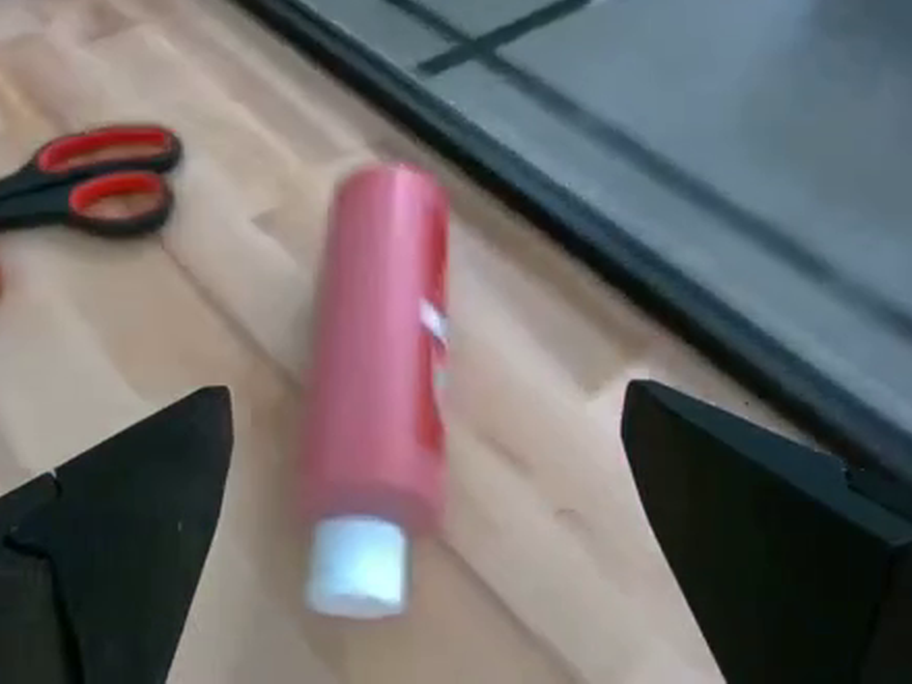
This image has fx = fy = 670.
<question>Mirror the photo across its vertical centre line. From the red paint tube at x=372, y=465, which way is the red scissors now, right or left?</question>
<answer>Right</answer>
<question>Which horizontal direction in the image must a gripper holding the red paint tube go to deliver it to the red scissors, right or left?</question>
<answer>Left</answer>
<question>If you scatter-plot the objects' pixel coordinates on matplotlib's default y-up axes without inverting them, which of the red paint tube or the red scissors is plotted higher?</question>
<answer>The red paint tube</answer>
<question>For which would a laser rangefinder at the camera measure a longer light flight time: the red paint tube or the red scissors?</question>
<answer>The red scissors</answer>
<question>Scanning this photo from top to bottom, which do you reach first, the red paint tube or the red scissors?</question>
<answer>The red scissors</answer>
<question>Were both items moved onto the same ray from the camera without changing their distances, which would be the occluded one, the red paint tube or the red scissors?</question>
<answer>The red scissors</answer>
